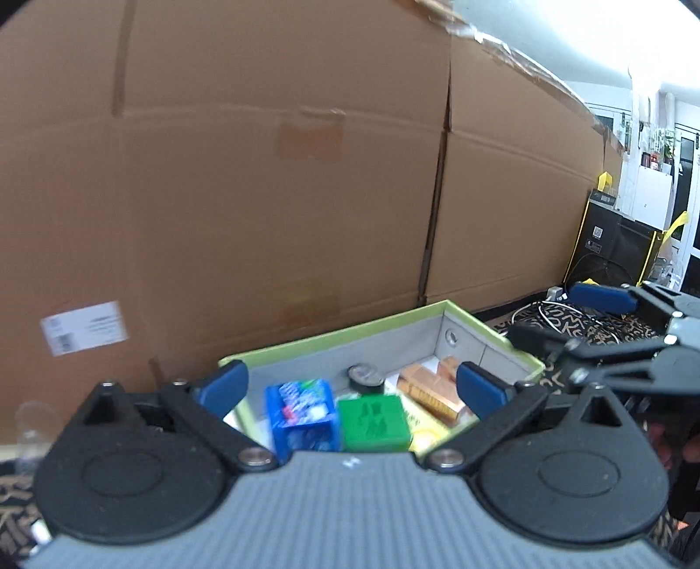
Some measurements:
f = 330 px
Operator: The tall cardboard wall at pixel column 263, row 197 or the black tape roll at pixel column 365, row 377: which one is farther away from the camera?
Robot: black tape roll
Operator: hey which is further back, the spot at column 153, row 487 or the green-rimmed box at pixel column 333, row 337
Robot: green-rimmed box at pixel column 333, row 337
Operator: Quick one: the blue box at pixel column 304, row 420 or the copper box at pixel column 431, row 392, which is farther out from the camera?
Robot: copper box
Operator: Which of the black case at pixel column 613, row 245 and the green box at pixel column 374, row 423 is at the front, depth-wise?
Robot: green box
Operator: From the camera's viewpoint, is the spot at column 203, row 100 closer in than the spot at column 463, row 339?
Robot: Yes.
